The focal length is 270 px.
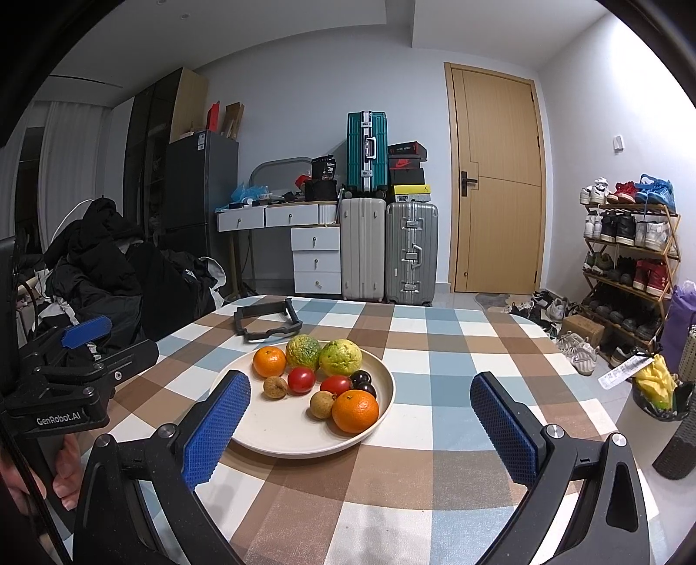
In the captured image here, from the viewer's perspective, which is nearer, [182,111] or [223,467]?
[223,467]

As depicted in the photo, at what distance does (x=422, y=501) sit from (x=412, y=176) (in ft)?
6.194

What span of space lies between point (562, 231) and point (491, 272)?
2.607ft

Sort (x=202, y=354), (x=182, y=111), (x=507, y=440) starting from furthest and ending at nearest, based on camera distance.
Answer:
1. (x=182, y=111)
2. (x=202, y=354)
3. (x=507, y=440)

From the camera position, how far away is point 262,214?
1754 millimetres

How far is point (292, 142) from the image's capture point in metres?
2.026

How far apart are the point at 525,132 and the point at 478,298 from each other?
165.2 centimetres

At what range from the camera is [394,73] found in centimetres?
172.6

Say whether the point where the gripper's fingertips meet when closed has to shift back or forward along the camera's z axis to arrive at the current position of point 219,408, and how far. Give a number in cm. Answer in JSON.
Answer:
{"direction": "back", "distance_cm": 5.0}

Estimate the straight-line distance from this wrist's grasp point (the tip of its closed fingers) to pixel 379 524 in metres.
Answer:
0.117

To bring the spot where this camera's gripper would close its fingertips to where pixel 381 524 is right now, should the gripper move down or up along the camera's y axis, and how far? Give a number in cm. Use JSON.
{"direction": "down", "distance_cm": 11.6}

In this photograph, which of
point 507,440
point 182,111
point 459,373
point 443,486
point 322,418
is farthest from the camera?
point 182,111

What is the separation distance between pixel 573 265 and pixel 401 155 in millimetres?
1631

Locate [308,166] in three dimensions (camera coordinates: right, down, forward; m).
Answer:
(-0.446, -1.143, 2.035)

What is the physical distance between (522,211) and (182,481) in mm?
2589

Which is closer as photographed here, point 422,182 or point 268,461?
point 268,461

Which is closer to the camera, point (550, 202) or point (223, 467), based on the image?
point (223, 467)

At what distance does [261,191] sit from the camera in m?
2.050

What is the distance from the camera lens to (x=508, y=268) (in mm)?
2162

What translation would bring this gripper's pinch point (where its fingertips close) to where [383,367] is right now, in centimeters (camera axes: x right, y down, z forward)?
(2.4, 3.7, 16.4)

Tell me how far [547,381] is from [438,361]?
16.0cm

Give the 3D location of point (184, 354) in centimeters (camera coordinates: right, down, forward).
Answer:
(-27.9, 8.4, 35.0)

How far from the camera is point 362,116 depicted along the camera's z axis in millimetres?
1523

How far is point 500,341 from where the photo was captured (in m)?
0.400

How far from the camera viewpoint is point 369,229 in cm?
171.3

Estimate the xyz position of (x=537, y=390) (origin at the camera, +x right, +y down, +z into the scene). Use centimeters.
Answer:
(22.0, 11.1, 26.6)

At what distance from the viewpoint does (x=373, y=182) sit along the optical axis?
1674 mm
